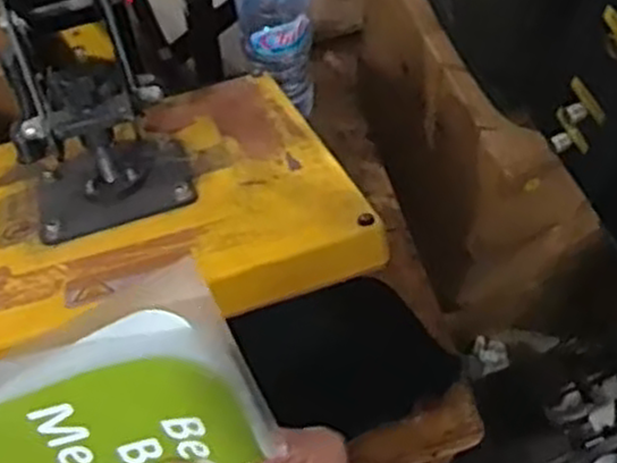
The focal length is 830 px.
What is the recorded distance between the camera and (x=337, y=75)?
1.147m

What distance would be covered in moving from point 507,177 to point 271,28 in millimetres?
329

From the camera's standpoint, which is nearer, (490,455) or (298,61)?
(298,61)

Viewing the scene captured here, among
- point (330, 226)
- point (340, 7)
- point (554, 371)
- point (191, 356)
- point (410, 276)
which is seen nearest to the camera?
point (191, 356)

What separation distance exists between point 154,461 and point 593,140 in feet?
1.717

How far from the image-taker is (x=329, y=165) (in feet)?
2.374

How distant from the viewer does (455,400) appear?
0.981 meters

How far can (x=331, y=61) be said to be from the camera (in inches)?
46.27

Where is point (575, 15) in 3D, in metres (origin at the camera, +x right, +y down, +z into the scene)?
(0.232, -0.187, 0.736)

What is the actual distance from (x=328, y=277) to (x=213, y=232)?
0.334ft

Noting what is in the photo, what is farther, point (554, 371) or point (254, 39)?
point (554, 371)

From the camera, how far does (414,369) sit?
3.039ft

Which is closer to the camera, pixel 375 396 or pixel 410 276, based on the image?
pixel 375 396

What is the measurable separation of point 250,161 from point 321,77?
0.423 meters

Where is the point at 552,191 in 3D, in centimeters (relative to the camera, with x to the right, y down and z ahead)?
(31.9, -5.2, 108.8)

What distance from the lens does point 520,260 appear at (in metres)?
1.285

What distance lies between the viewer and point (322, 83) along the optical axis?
1.140 meters

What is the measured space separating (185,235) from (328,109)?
50.8cm

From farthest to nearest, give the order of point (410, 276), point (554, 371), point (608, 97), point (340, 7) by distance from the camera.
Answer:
point (340, 7), point (554, 371), point (410, 276), point (608, 97)

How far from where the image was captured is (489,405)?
1388mm

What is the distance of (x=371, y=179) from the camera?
1083 mm

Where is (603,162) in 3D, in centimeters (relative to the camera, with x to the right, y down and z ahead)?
(27.4, -6.3, 77.6)

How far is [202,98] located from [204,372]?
0.530m
